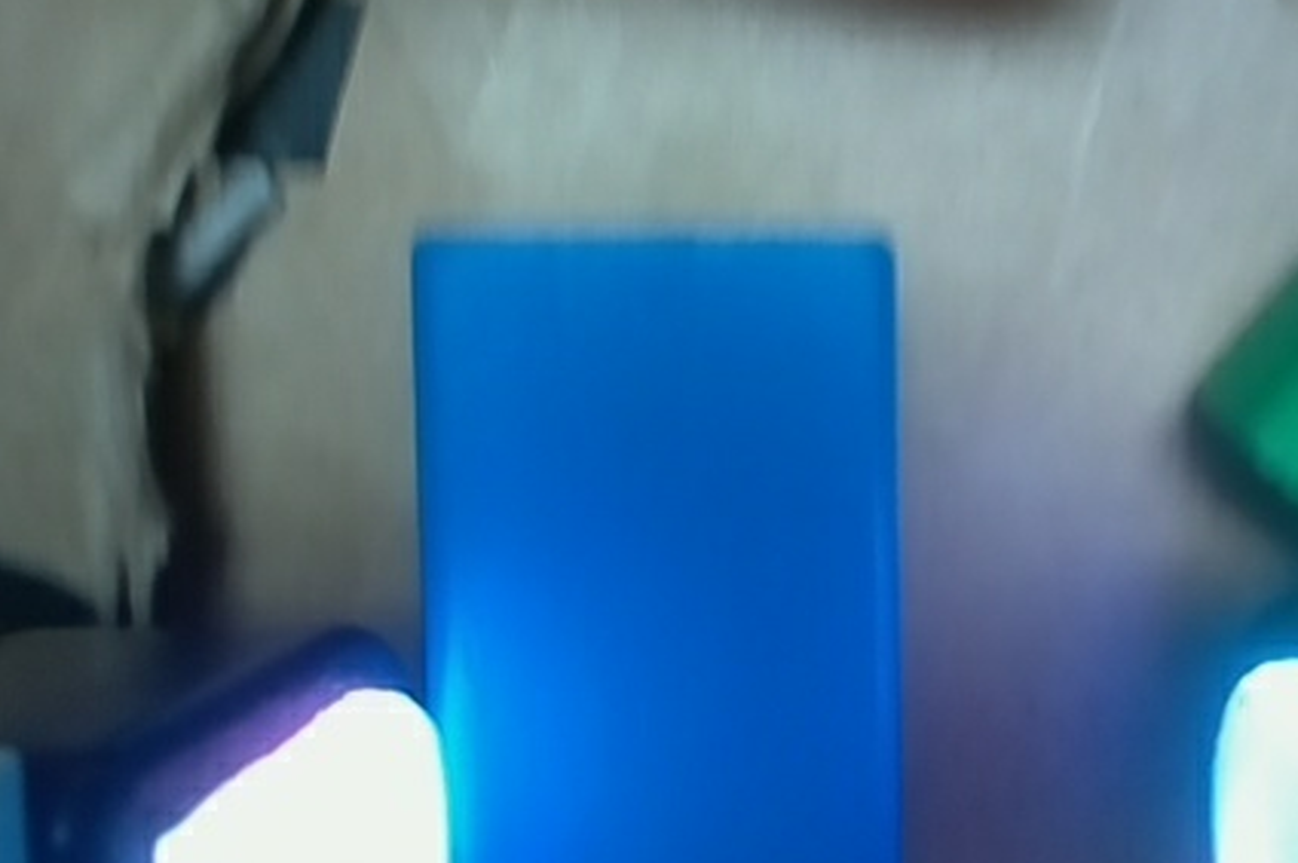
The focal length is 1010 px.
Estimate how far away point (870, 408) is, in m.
0.060
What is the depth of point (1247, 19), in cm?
7.3
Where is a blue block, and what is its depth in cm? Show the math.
Position in the image: (662, 414)
Opposite edges: (431, 650), (899, 643)
Apparent size = sqrt((899 - 431)^2 + (650 - 643)^2) = 468 px
True size ≈ 2.9 cm
Depth = focal length * true size / apparent size = 1010 * 2.9 / 468 = 6.3 cm
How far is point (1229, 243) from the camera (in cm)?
7.4
